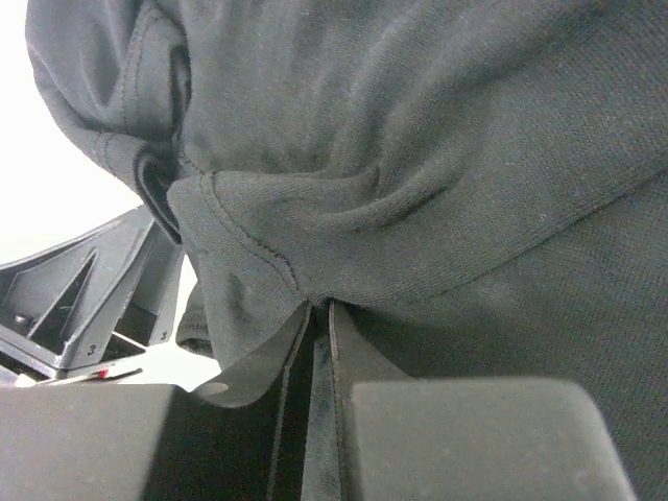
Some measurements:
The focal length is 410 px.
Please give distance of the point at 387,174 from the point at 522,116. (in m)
About 0.039 metres, straight-line.

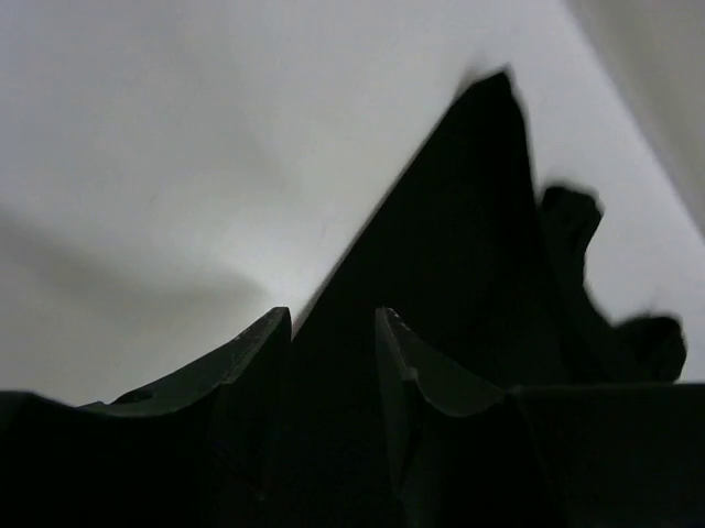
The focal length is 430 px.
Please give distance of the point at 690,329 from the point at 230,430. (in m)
About 0.519 metres, straight-line.

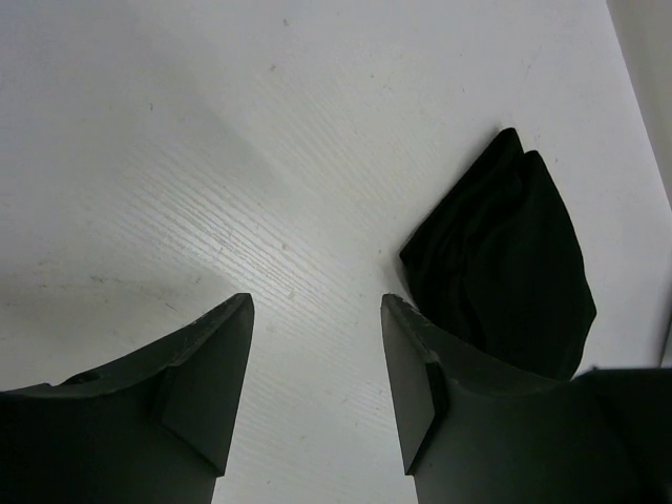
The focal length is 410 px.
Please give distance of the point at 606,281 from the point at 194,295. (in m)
About 0.485 metres, straight-line.

